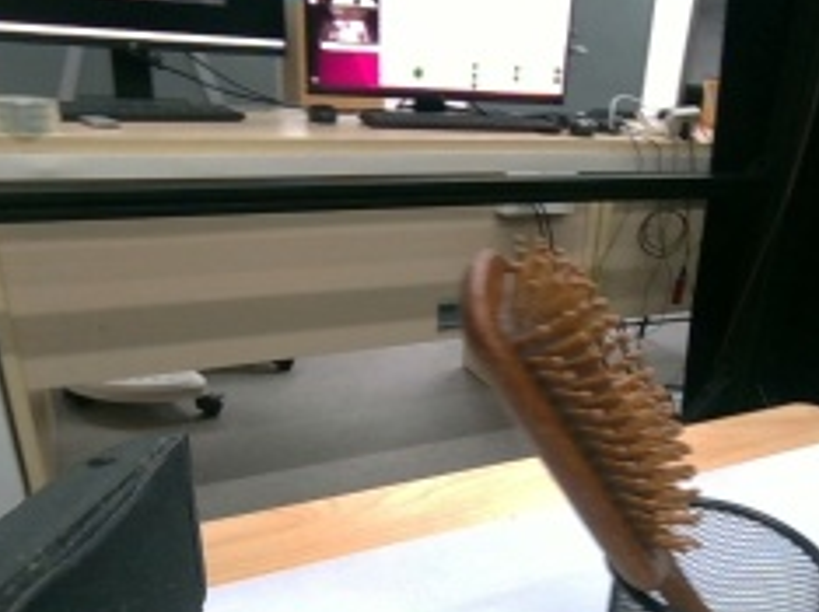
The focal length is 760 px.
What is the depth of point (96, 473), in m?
0.08
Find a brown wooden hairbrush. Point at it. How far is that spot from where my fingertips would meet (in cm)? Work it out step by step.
Where the fingertips would meet: at (547, 456), depth ≈ 11.2 cm
Brown wooden hairbrush: at (554, 354), depth ≈ 23.2 cm
Ahead = object depth - fingertip depth = 23.2 - 11.2 = 12.0 cm
Right of the fingertips ≈ 1.4 cm
Down from the fingertips ≈ -2.4 cm
Straight-line distance = √(ahead² + right² + down²) = √(12.0² + 1.4² + (-2.4)²) = 12.3 cm
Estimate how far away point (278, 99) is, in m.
1.73
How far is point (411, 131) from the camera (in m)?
1.50
